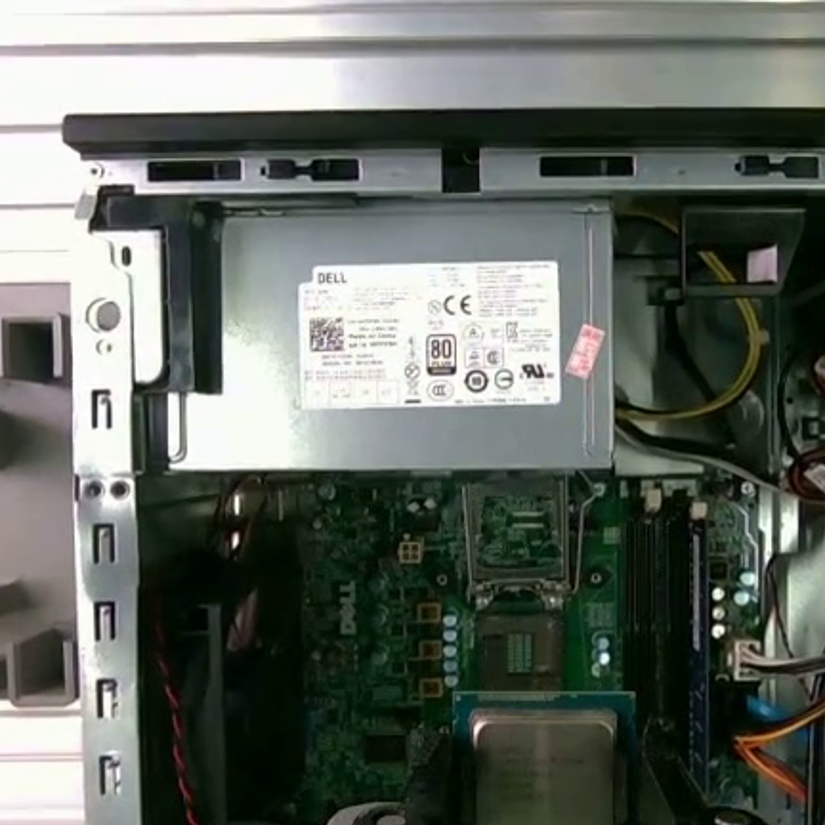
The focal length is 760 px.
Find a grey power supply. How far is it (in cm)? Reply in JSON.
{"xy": [390, 335], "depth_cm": 22.6}
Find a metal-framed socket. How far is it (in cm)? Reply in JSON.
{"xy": [520, 533], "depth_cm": 36.9}
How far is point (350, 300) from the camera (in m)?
0.226
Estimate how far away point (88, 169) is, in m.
0.215
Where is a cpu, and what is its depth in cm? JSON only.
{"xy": [545, 787], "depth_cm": 15.2}
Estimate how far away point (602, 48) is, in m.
0.378
